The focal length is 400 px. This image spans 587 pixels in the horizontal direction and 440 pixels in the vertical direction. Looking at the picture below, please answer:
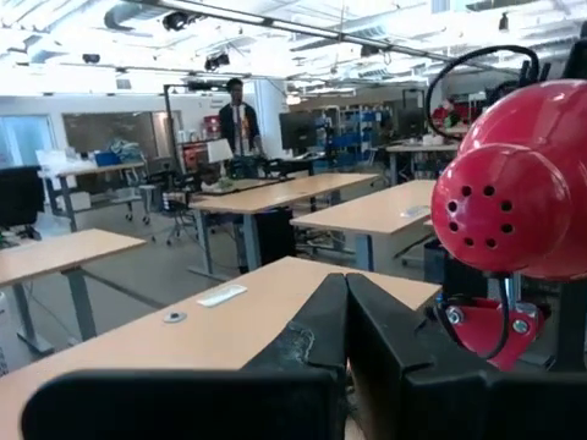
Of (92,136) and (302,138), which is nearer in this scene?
(302,138)

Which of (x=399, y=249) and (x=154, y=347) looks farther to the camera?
(x=399, y=249)

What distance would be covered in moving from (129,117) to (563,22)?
5.982m

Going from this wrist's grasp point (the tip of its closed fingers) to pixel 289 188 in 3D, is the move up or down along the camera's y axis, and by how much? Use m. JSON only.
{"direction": "up", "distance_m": 0.312}

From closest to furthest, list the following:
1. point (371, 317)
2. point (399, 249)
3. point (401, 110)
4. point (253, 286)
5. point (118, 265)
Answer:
point (371, 317), point (253, 286), point (399, 249), point (118, 265), point (401, 110)

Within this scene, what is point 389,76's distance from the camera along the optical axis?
5706 millimetres

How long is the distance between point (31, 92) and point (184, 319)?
5.605 m

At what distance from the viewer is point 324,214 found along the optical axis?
279.4cm

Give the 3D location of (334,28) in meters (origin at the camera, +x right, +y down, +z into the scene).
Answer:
(0.561, -2.601, 5.361)

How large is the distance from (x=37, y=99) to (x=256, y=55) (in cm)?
307.4

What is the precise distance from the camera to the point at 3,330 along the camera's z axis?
1.277m

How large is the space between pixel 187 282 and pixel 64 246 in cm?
138.4

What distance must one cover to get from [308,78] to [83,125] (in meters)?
3.330

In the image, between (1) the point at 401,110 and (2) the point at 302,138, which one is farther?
(1) the point at 401,110

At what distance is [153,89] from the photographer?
6013 mm

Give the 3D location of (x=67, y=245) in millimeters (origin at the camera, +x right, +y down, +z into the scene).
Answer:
(-1442, 161, 2593)

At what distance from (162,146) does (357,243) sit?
14.738 ft

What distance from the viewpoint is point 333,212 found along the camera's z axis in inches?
110.82

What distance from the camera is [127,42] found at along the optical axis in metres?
5.592

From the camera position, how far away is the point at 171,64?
19.441 feet

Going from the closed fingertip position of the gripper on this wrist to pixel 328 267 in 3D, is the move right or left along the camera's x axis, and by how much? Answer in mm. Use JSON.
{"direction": "right", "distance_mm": 140}

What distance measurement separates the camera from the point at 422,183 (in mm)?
3604

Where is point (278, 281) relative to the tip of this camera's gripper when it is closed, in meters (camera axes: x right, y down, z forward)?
(-0.076, 0.231, 1.503)

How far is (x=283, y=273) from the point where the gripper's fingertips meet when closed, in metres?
1.611

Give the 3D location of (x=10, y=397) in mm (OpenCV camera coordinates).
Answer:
(-701, 442, 1005)

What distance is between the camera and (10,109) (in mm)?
5427

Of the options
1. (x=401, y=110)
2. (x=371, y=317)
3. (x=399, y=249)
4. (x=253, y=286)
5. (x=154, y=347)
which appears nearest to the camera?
(x=371, y=317)
